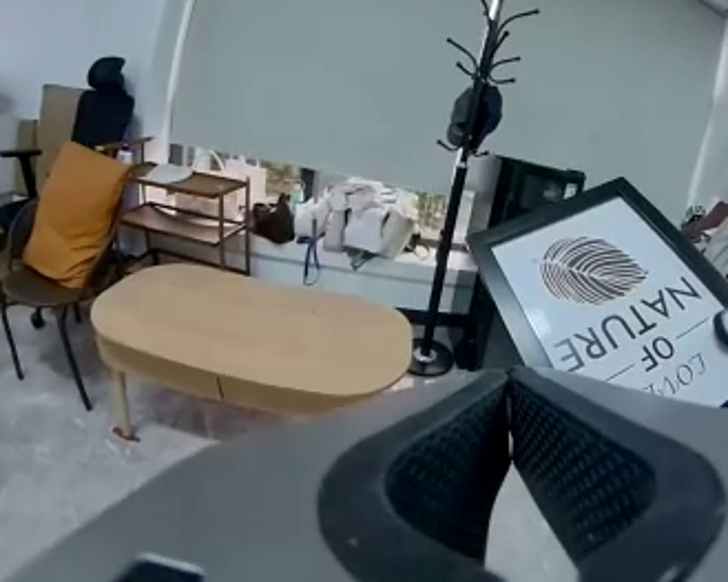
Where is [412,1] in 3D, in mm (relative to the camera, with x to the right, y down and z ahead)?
(129, -1494, 1355)

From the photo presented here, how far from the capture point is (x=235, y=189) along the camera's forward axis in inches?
61.20

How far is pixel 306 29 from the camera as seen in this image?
5.005ft

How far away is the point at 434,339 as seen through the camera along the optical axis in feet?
6.105

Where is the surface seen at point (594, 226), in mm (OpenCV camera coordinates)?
(156, -39, 191)

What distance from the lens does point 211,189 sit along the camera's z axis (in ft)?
4.840

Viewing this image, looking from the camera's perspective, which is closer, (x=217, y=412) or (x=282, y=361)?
(x=282, y=361)

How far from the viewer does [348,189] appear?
173.1 cm

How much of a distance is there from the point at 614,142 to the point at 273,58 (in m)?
2.063

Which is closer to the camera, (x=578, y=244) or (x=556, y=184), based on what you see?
(x=578, y=244)

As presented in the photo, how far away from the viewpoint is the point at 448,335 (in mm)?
1888

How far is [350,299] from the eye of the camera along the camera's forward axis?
1271 millimetres

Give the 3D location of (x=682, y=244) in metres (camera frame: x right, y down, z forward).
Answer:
(0.207, -0.019, 0.154)

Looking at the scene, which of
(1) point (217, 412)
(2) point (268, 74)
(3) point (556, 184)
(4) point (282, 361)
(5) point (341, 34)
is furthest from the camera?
(2) point (268, 74)

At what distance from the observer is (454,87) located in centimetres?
152.2

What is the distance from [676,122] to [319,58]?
2.285 metres

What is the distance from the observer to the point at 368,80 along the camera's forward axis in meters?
1.593

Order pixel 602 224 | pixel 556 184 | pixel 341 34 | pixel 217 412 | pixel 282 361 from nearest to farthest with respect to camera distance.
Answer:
pixel 602 224, pixel 282 361, pixel 556 184, pixel 217 412, pixel 341 34

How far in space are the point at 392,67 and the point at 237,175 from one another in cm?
124.1

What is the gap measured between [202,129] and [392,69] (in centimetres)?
114.8

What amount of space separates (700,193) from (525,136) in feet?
4.637

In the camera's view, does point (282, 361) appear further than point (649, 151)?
No

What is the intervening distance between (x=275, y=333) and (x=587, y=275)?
96.3cm
